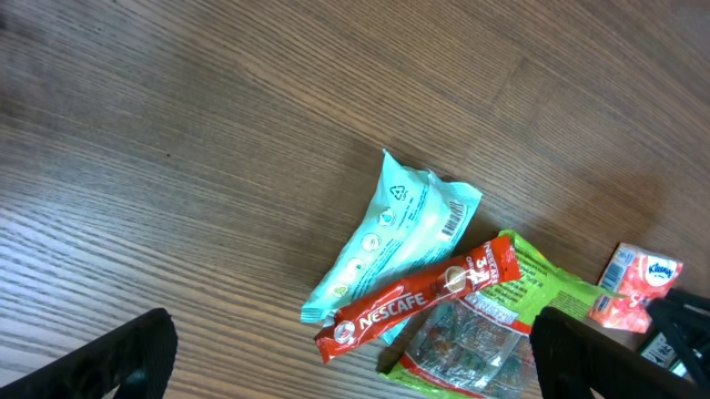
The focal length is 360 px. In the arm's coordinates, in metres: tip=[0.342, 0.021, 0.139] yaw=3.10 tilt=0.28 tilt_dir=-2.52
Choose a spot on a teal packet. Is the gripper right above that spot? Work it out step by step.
Teal packet: pixel (419, 212)
Going straight down, the gripper lands at: (301, 187)
Error right in the image ~ 0.071 m
Error up in the image ~ -0.011 m
Image right, in the arm's axes = (cos(yaw), sin(yaw)) = (cos(3.10), sin(3.10)) = (-0.999, 0.042)
Image up, in the arm's axes = (-sin(yaw), cos(yaw)) = (-0.042, -0.999)
Move = error right * image right + error up * image up = 0.071 * (-0.999, 0.042) + (-0.011) * (-0.042, -0.999) = (-0.070, 0.014) m
Goal = tip + move = (0.342, 0.021) + (-0.070, 0.014) = (0.272, 0.035) m
Length of the move = sqrt((-0.070)**2 + 0.014**2) = 0.071 m
Lined up (within 0.02 m)? 0.071 >= 0.02, so no
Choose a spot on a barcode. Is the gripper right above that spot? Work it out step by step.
Barcode: pixel (615, 272)
Going straight down, the gripper lands at: (301, 187)
Error right in the image ~ 0.280 m
Error up in the image ~ -0.091 m
Image right, in the arm's axes = (cos(yaw), sin(yaw)) = (cos(3.10), sin(3.10)) = (-0.999, 0.042)
Image up, in the arm's axes = (-sin(yaw), cos(yaw)) = (-0.042, -0.999)
Move = error right * image right + error up * image up = 0.280 * (-0.999, 0.042) + (-0.091) * (-0.042, -0.999) = (-0.276, 0.103) m
Goal = tip + move = (0.342, 0.021) + (-0.276, 0.103) = (0.066, 0.124) m
Length of the move = sqrt((-0.276)**2 + 0.103**2) = 0.295 m
Lined up (within 0.02 m)? 0.295 >= 0.02, so no
